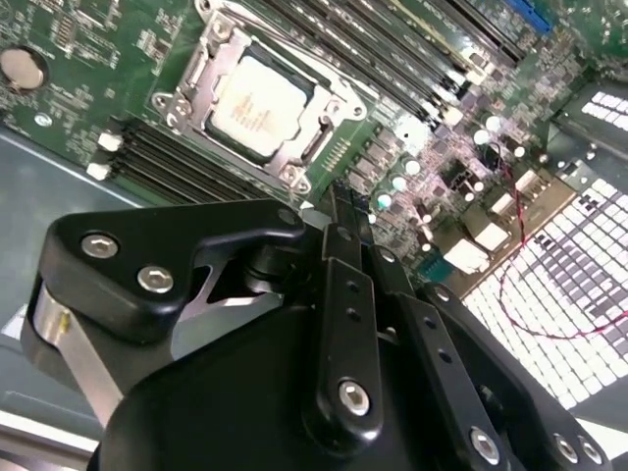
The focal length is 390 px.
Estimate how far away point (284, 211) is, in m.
0.115
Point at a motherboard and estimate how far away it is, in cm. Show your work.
Position in the image: (183, 102)
Endpoints: (31, 140), (546, 140)
Span in pixels = 546 - 31 = 515 px
Real span ≈ 30.1 cm
Depth = focal length · real span / span in pixels = 390 · 30.1 / 515 = 22.8 cm
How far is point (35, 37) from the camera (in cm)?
19.8
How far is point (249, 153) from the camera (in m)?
0.226
